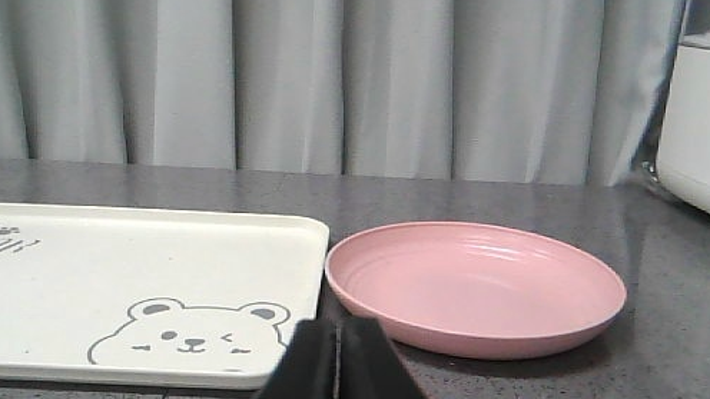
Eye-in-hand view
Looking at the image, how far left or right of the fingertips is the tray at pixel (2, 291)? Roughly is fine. left by 0.23 m
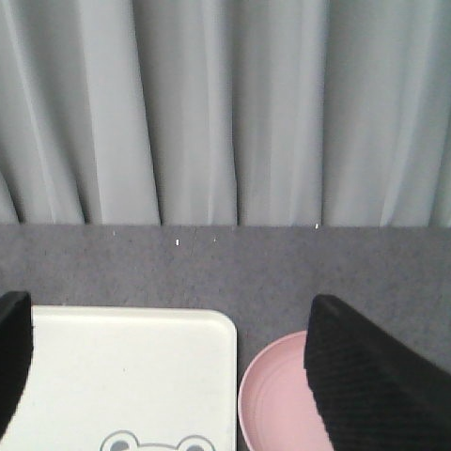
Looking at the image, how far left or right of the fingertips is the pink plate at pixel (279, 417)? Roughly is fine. right by 0.10 m
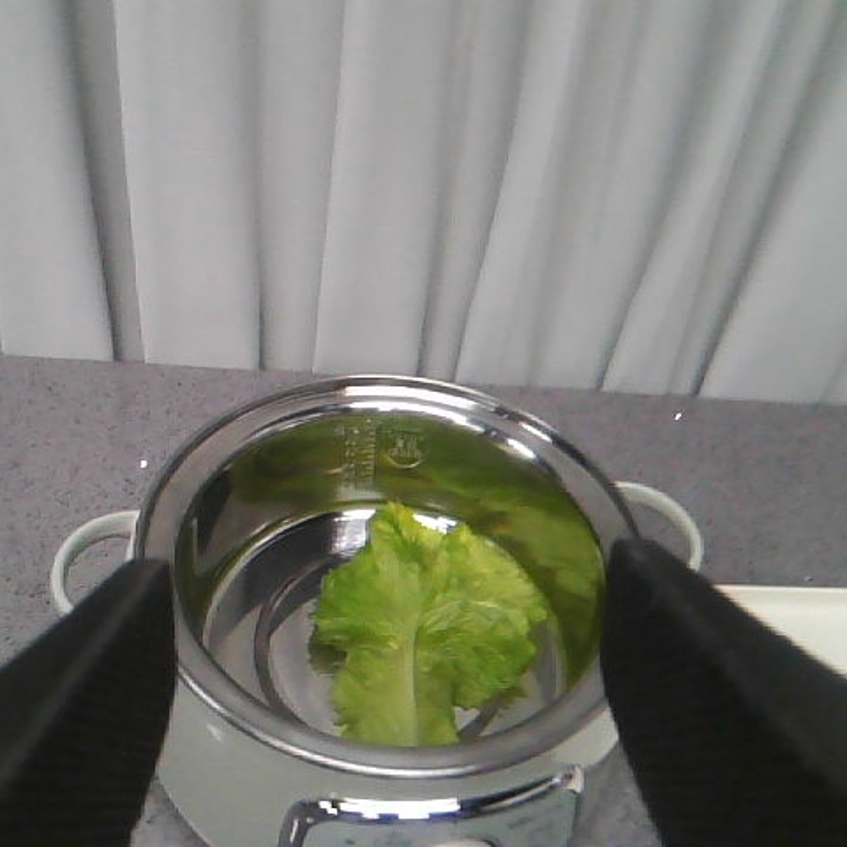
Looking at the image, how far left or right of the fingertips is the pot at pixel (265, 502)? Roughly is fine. left by 0.06 m
